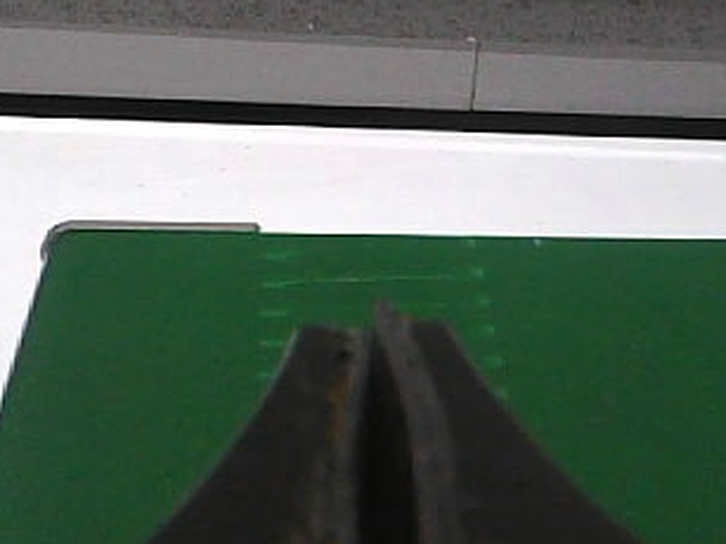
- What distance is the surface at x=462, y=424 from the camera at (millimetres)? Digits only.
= 97
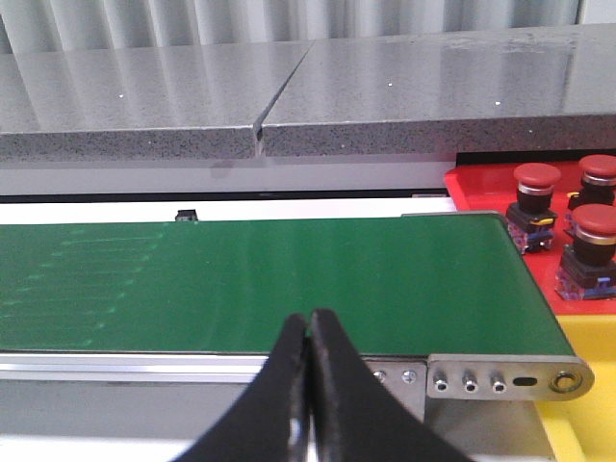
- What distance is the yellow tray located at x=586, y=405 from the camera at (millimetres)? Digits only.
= 299
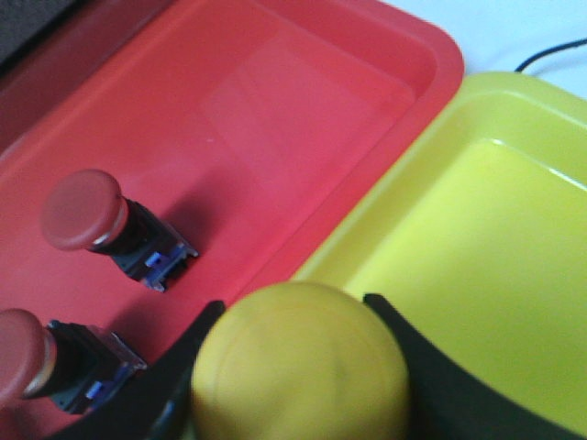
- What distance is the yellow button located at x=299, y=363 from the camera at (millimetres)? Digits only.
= 74
